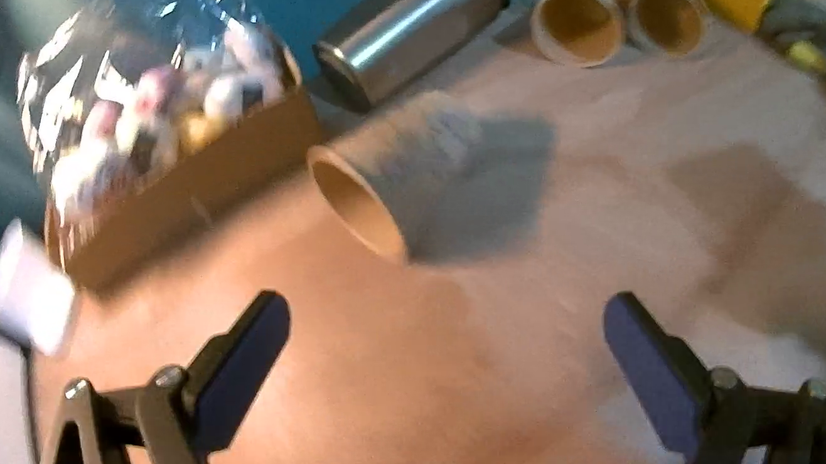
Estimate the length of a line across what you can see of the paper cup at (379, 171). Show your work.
True size ≈ 9.1 cm
Edges: (347, 226), (427, 93)
Size in pixels = √((427 - 347)² + (226 - 93)²) = 155 px
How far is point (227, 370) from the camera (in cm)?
7.2
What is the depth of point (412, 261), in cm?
21.3
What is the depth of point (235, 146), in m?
0.225
